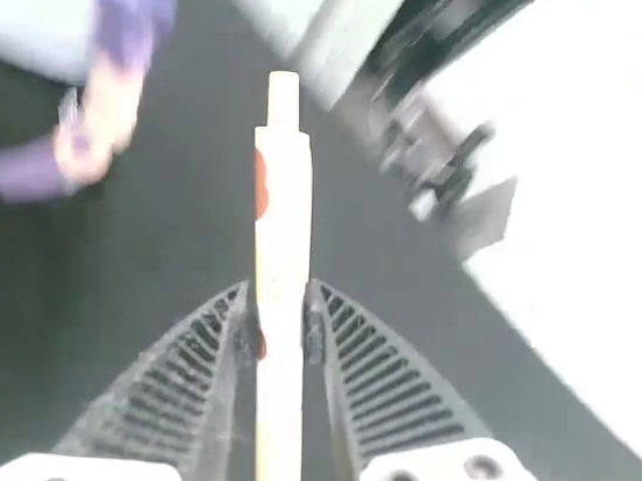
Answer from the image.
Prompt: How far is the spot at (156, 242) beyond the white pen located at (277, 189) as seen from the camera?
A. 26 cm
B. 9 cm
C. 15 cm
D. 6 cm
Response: C

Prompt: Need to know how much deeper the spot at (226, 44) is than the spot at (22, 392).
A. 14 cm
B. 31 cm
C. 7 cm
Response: A

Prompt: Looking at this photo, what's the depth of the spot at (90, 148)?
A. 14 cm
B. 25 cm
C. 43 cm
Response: B

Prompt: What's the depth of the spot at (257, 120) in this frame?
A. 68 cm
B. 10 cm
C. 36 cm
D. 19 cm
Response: C

